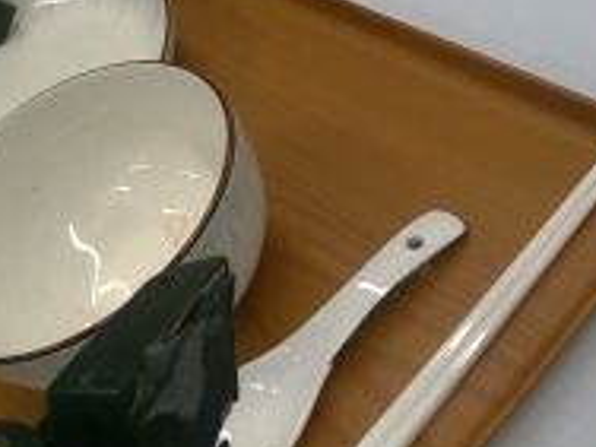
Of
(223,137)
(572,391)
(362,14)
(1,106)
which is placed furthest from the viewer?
(1,106)

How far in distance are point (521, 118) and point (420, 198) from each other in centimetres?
5.1

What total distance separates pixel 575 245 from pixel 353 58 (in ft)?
0.47

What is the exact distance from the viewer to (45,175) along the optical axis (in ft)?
0.87

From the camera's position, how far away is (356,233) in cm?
25.6

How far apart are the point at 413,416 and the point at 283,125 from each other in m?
0.15

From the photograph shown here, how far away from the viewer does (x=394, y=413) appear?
0.21 meters

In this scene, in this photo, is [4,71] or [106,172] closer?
[106,172]

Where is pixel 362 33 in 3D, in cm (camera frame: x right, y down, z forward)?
(3.1, -8.8, 32.3)

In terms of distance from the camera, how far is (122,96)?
258mm

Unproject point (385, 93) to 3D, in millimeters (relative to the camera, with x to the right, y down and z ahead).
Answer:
(38, -55, 294)

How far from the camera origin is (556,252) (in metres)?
0.22

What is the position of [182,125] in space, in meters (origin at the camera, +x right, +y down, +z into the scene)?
(-0.039, -0.034, 0.253)

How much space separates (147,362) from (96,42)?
0.33 m

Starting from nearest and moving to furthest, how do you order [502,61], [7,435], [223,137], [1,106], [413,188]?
[7,435] < [223,137] < [413,188] < [502,61] < [1,106]

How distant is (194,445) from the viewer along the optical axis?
0.270 ft

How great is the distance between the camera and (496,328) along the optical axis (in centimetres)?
21.0

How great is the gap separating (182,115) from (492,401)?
5.64 inches

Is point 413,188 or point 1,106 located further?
point 1,106

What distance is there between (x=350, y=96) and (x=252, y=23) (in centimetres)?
8.7

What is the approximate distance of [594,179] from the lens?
0.742 ft

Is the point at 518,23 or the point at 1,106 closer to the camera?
the point at 518,23

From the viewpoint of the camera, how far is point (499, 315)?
0.694 ft
